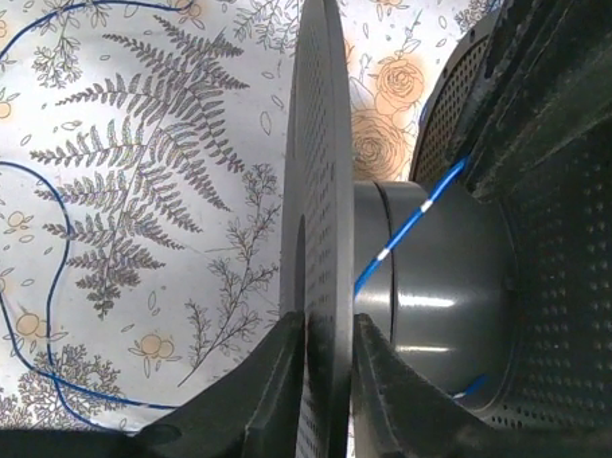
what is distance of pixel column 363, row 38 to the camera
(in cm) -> Pixel column 363, row 38 sits about 32.2 centimeters away.
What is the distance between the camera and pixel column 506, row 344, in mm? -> 170 millimeters, roughly.
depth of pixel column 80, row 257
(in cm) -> Maybe 29.5 centimeters.
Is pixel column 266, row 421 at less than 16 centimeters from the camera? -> yep
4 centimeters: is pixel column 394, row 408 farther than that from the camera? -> yep
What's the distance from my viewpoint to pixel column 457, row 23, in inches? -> 12.9 inches, roughly.
